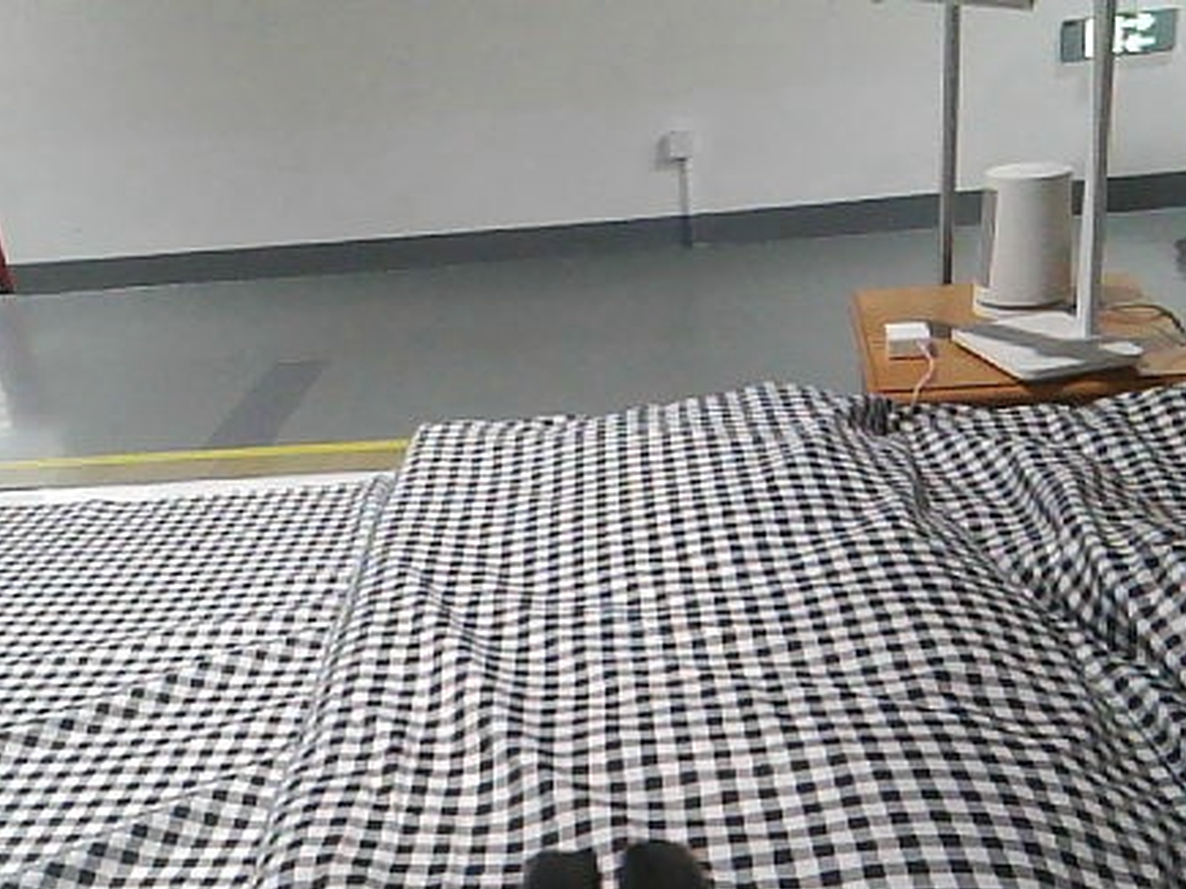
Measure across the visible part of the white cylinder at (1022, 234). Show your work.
Real span ≈ 18.8 cm
Endpoints: (1022, 164), (1022, 309)
Span in pixels = 309 - 164 = 145 px
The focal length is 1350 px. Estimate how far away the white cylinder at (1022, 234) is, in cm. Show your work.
Distance = focal length · real span / span in pixels = 1350 · 18.8 / 145 = 175.0 cm
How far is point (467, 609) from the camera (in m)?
1.046
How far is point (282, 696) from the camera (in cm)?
109.4
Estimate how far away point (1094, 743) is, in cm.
81.8
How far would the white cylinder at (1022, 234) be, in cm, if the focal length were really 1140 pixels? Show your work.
Distance = focal length · real span / span in pixels = 1140 · 18.8 / 145 = 147.8 cm
